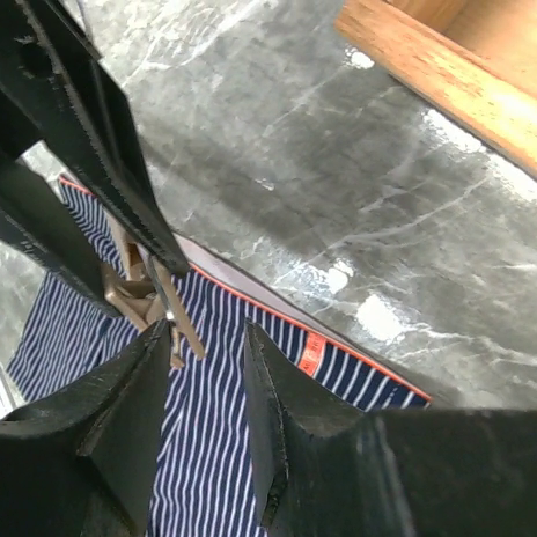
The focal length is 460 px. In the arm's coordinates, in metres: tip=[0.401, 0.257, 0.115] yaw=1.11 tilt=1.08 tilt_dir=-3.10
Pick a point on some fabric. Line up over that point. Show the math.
Fabric: pixel (204, 492)
Spot straight below the gripper: (348, 314)
Offset right in the image ≈ -0.097 m
Offset up in the image ≈ -0.117 m
Image right, in the arm's axes = (cos(yaw), sin(yaw)) = (cos(1.11), sin(1.11)) = (0.445, 0.896)
Image up, in the arm's axes = (-sin(yaw), cos(yaw)) = (-0.896, 0.445)
Move = offset right × image right + offset up × image up = -0.097 × (0.445, 0.896) + (-0.117) × (-0.896, 0.445) = (0.062, -0.139) m
New position = tip + move = (0.401, 0.257) + (0.062, -0.139) = (0.463, 0.118) m
Length of the move = √(0.062² + (-0.139)²) = 0.152 m
Lined up to begin with (within 0.02 m)? 0.152 ≥ 0.02, so no
